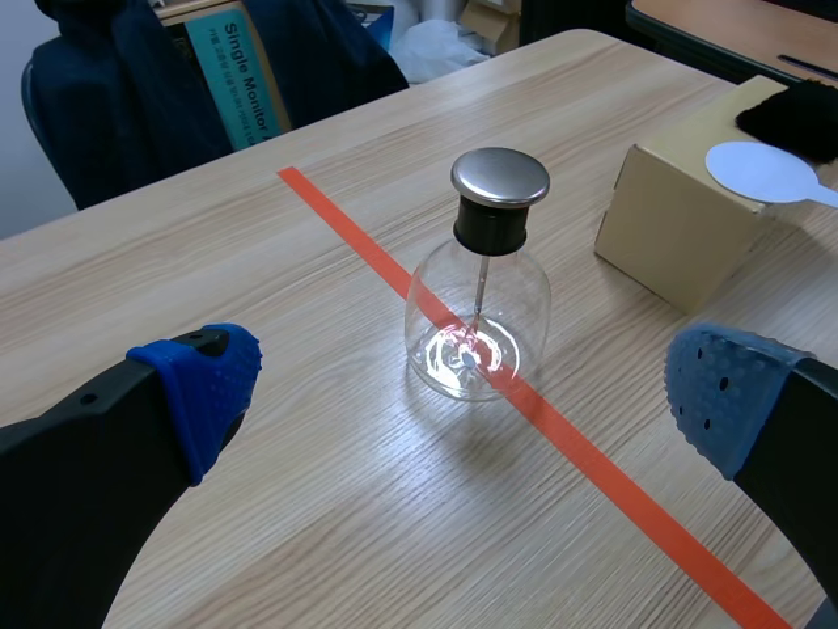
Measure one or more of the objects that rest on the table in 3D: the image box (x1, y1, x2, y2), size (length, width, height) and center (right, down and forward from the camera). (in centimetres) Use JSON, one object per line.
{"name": "clear glass bottle", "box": [405, 148, 551, 401], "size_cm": [8.3, 5.7, 15.6], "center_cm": [3.5, -0.9, 30.6]}

